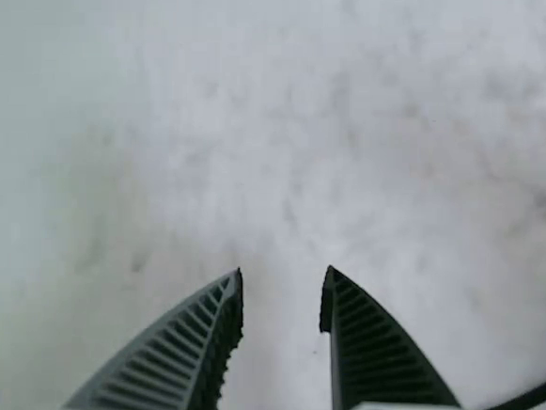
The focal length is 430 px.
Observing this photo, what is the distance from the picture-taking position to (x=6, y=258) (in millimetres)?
177

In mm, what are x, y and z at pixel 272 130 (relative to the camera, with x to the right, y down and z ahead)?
(0, -28, 162)

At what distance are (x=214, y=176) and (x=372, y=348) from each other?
0.300 feet

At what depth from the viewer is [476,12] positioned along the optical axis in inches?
6.03

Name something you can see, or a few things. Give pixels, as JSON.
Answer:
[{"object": "dark cable", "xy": [530, 400]}]

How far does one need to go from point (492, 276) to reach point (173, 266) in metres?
0.111

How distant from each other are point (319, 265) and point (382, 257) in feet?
0.071

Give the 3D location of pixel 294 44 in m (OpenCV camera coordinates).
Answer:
(0.008, -0.061, 0.164)

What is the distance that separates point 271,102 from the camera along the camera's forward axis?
0.536 ft

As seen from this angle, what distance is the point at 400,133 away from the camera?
153mm

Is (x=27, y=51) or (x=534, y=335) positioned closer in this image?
(x=534, y=335)

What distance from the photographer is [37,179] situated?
0.180 metres

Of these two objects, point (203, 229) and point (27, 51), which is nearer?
point (203, 229)

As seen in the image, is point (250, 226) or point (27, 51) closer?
point (250, 226)

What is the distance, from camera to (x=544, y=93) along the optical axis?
5.73 inches

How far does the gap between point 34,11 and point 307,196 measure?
0.496 ft

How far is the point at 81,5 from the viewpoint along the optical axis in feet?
0.608

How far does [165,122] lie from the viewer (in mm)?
171
